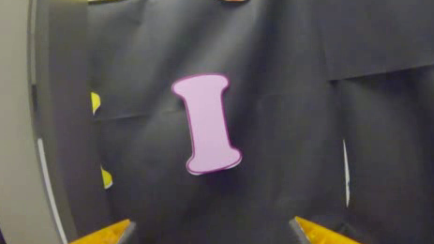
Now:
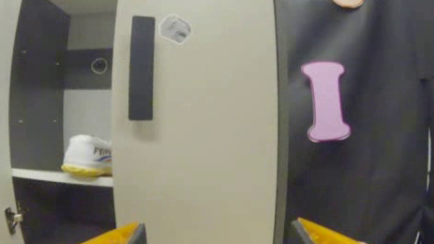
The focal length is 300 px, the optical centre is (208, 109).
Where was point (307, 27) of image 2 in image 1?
[182, 30]
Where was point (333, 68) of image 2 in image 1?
[214, 82]
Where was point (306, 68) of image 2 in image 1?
[178, 86]
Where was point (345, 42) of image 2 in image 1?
[231, 44]
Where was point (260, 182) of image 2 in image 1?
out of view
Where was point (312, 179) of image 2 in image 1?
[196, 216]
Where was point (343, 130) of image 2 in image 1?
[232, 157]
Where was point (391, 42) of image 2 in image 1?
[291, 40]
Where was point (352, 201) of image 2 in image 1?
[256, 230]
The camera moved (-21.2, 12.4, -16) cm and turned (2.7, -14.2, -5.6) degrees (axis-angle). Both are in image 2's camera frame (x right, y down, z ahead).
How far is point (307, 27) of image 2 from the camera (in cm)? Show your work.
In image 1: (182, 30)
Lens distortion: too large to triangulate
Estimated depth ≈ 101.1 cm
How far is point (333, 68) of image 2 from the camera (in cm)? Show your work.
In image 1: (214, 82)
Lens distortion: too large to triangulate
Estimated depth ≈ 97.5 cm
